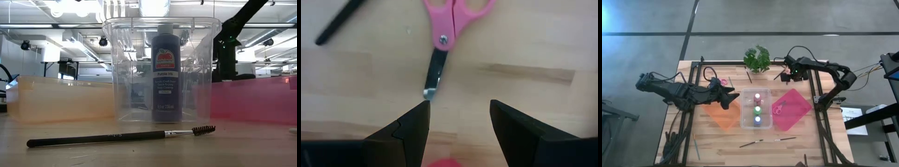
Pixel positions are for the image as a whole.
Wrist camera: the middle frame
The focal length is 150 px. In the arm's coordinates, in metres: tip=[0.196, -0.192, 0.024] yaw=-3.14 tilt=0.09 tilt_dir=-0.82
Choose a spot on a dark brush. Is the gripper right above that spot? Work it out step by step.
Dark brush: pixel (338, 23)
Going straight down, the gripper lands at: (462, 91)
Offset right in the picture ≈ -0.104 m
Offset up in the picture ≈ 0.060 m
Picture right, in the arm's axes = (cos(yaw), sin(yaw)) = (cos(-3.14), sin(-3.14)) = (-1.000, -0.002)
Picture up, in the arm's axes = (-sin(yaw), cos(yaw)) = (0.002, -1.000)
Move = offset right × picture right + offset up × picture up = -0.104 × (-1.000, -0.002) + 0.060 × (0.002, -1.000) = (0.104, -0.060) m
New position = tip + move = (0.196, -0.192) + (0.104, -0.060) = (0.300, -0.252) m
Length of the move = √(0.104² + (-0.060)²) = 0.120 m
Lined up (within 0.02 m)? 0.120 ≥ 0.02, so no
